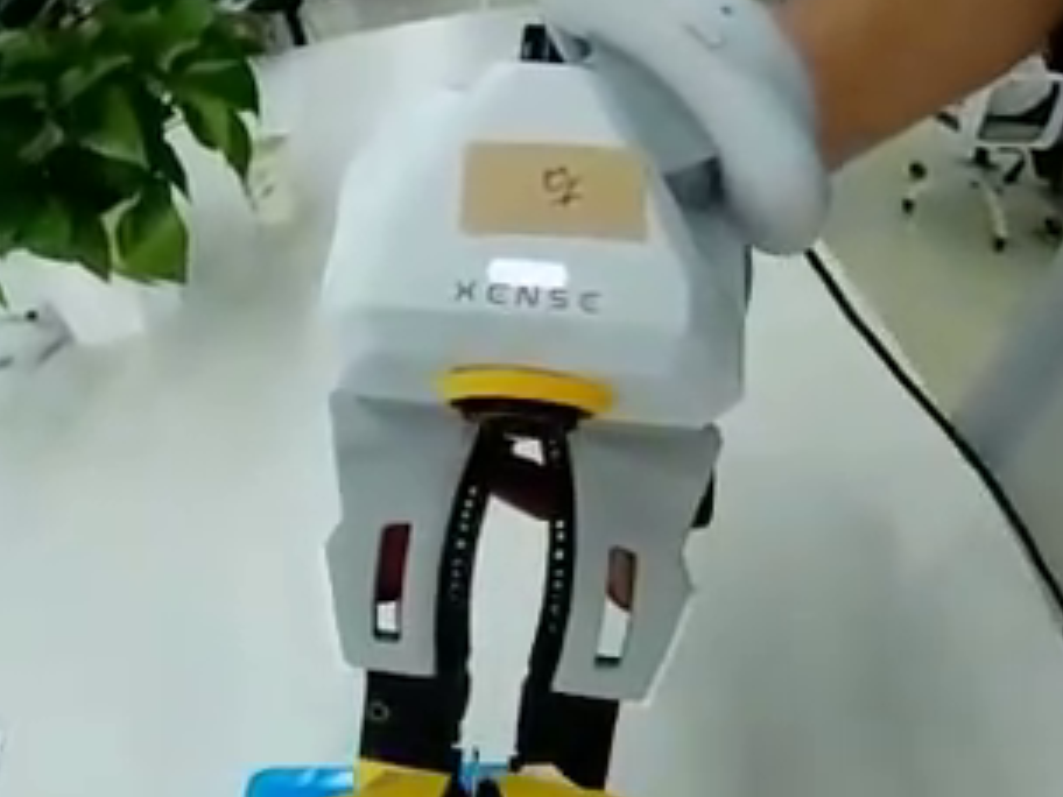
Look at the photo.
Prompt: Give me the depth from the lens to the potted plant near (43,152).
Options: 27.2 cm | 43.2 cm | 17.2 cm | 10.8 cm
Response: 43.2 cm

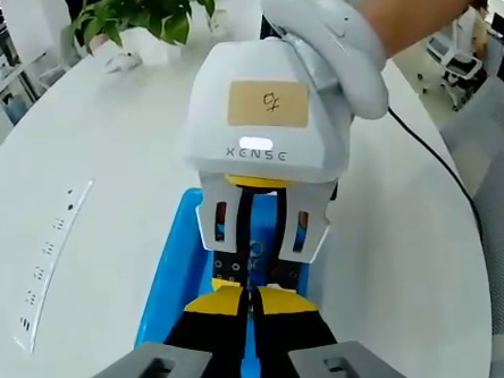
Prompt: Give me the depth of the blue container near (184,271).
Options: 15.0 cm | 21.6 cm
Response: 21.6 cm

